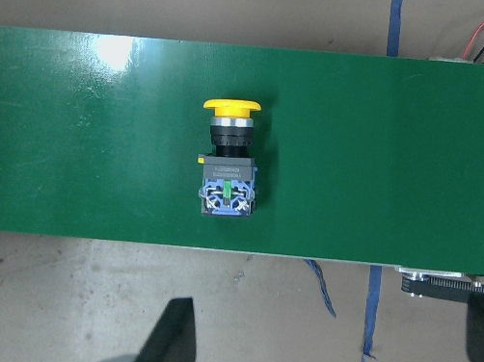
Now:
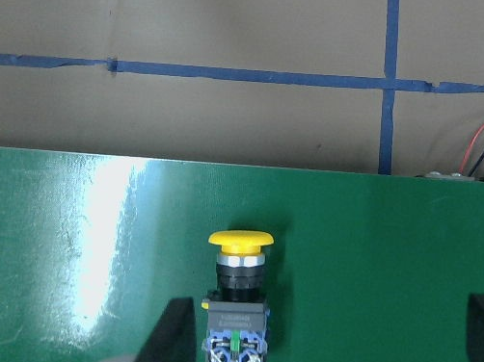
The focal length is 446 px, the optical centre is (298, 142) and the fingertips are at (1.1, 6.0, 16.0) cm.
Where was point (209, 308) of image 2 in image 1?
[204, 162]
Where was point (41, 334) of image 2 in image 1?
[58, 191]
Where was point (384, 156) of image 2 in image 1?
[391, 49]
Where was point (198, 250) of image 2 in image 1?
[195, 120]
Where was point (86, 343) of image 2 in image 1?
[97, 198]
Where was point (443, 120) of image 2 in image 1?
[448, 17]
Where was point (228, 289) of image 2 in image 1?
[221, 146]
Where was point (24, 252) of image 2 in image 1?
[40, 121]
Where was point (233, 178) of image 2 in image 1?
[226, 56]
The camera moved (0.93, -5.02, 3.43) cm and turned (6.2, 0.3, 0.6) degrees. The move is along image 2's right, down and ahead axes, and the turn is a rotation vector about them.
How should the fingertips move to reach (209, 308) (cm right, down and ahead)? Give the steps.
Same point in image 1: (204, 162)
Lens distortion: small
Corrected for the turn = (204, 162) rotated by (-6.2, -0.3, -0.6) degrees = (201, 212)
Shift in y = 212 - 308 = -96 px
Pixels from centre = 212 - 142 = 70 px
Depth = (focal length * move down - pixels from centre * move ahead) / shift = (446 * (-5.02) - 70 * 3.43) / (-96) = (-2238.92 - 240.1) / (-96) = -2479.02 / (-96) = 25.8 cm
Right of the camera = (x - centre x) * depth / focal length = (209 - 298) * 25.8 / 446 = -5.1 cm
Down from the camera = (y - centre y) * depth / focal length = (308 - 142) * 25.8 / 446 = 9.6 cm
From the fingertips = (right, down, depth) - fingertips = (-5.1, 9.6, 25.8) - (1.1, 6.0, 16.0) = (-6.2, 3.6, 9.8) cm
If I closed now, would that point be between the fingertips? no
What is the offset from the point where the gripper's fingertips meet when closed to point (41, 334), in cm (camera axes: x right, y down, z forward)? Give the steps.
Same point in image 1: (58, 191)
Lens distortion: small
Corrected for the turn = (58, 191) rotated by (-6.2, -0.3, -0.6) degrees = (51, 243)
Shift in y = 243 - 334 = -91 px
Pixels from centre = 243 - 142 = 101 px
Depth = (focal length * move down - pixels from centre * move ahead) / shift = (446 * (-5.02) - 101 * 3.43) / (-91) = (-2238.92 - 346.43) / (-91) = -2585.35 / (-91) = 28.4 cm
Right of the camera ≈ -16.4 cm
Down from the camera ≈ 12.4 cm
From the fingertips = (right, down, depth) - fingertips = (-16.4, 12.4, 28.4) - (1.1, 6.0, 16.0) = (-17.5, 6.4, 12.4) cm
If I closed now, would that point be between the fingertips? no
